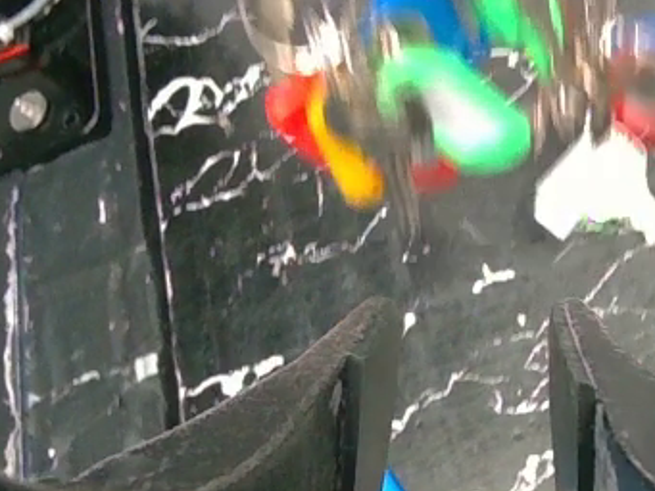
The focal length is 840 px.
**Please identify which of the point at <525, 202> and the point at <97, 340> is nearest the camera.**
The point at <525, 202> is in front.

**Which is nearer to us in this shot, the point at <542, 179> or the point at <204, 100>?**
The point at <542, 179>, by the look of it.

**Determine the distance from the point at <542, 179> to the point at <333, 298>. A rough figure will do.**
It's about 9 centimetres.

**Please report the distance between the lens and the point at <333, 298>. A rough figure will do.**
Its depth is about 33 centimetres.

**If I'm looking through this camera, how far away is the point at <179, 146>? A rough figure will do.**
The camera is 39 centimetres from the point at <179, 146>.

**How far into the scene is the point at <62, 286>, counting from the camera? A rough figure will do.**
39 centimetres, roughly.

